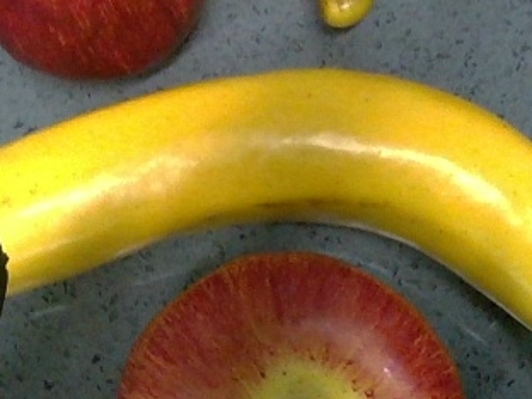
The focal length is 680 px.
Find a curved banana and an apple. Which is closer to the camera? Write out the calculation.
Curved banana: at (384, 154), depth ~ 16.0 cm
Apple: at (290, 379), depth ~ 12.2 cm
Compare the depths: 12.2 < 16.0
Closer: apple
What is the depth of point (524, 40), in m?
0.210
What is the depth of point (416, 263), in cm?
18.4
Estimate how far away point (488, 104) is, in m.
0.202
